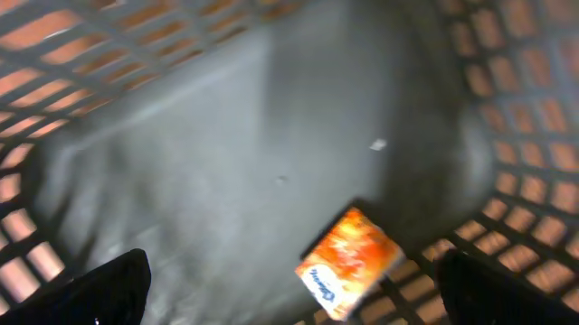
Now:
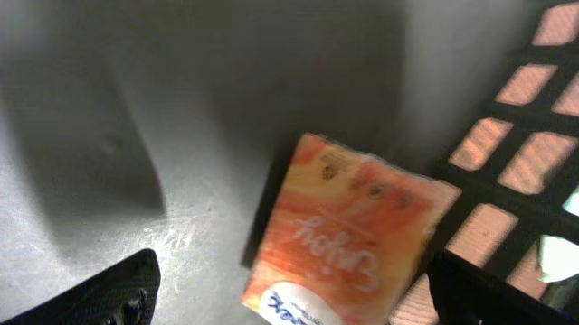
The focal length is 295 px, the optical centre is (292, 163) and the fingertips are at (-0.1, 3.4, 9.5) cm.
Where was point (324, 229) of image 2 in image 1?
[347, 247]
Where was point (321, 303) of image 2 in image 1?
[334, 277]
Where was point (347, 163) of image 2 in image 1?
[368, 225]
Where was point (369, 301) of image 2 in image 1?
[355, 282]
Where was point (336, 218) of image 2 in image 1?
[354, 244]
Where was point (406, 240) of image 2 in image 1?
[379, 262]
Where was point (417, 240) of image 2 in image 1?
[384, 264]
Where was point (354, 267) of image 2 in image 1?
[354, 266]
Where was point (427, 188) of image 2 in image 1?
[395, 246]
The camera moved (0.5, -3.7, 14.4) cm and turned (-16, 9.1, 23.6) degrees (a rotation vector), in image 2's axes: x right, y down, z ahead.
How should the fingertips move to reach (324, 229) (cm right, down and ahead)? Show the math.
Match in image 1: (347, 247)
Lens distortion: small
Corrected for the turn = (347, 247) rotated by (16, -9.1, -23.6) degrees = (311, 146)
Parallax in y = 146 - 229 = -83 px
Pixels from centre = 146 - 163 = -17 px
Depth = (focal length * move down - pixels from centre * move ahead) / parallax = (295 * (-3.7) - (-17) * 14.4) / (-83) = (-1091.5 - (-244.8)) / (-83) = -846.7 / (-83) = 10.2 cm
Right of the camera = (x - centre x) * depth / focal length = (324 - 292) * 10.2 / 295 = 1.1 cm
Down from the camera = (y - centre y) * depth / focal length = (229 - 163) * 10.2 / 295 = 2.3 cm
From the fingertips = (right, down, depth) - fingertips = (1.1, 2.3, 10.2) - (-0.1, 3.4, 9.5) = (1.2, -1.1, 0.7) cm
Would the fingertips close on that exact spot? maybe
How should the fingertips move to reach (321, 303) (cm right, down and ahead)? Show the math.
Match in image 1: (334, 277)
Lens distortion: small
Corrected for the turn = (334, 277) rotated by (16, -9.1, -23.6) degrees = (310, 176)
Parallax in y = 176 - 303 = -127 px
Pixels from centre = 176 - 163 = 13 px
Depth = (focal length * move down - pixels from centre * move ahead) / parallax = (295 * (-3.7) - 13 * 14.4) / (-127) = (-1091.5 - 187.2) / (-127) = -1278.7 / (-127) = 10.1 cm
Right of the camera = (x - centre x) * depth / focal length = (321 - 292) * 10.1 / 295 = 1.0 cm
Down from the camera = (y - centre y) * depth / focal length = (303 - 163) * 10.1 / 295 = 4.8 cm
From the fingertips = (right, down, depth) - fingertips = (1.0, 4.8, 10.1) - (-0.1, 3.4, 9.5) = (1.1, 1.4, 0.6) cm
Would the fingertips close on that exact spot? maybe
